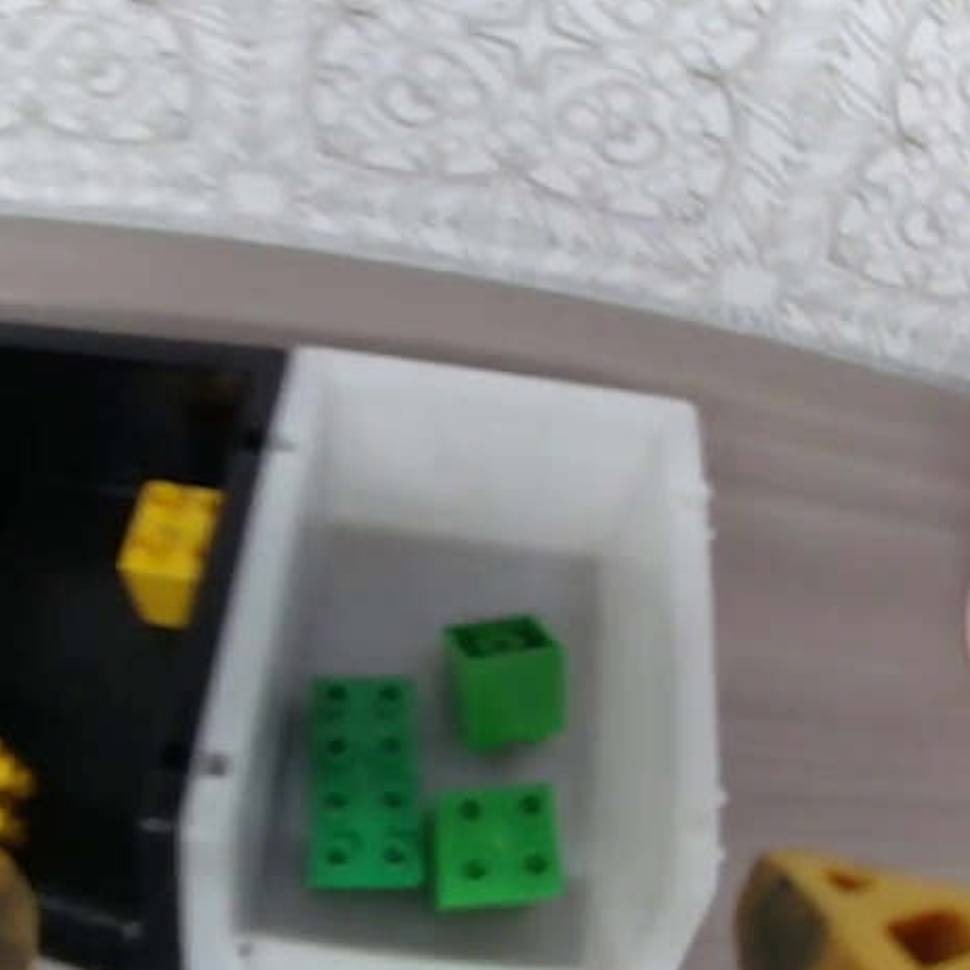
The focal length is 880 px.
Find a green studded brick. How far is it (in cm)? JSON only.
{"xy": [362, 727], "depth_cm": 24.7}
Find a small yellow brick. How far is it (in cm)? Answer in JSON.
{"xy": [171, 532], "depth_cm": 26.2}
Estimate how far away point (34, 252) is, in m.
0.392
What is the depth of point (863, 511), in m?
0.328
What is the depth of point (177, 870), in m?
0.181
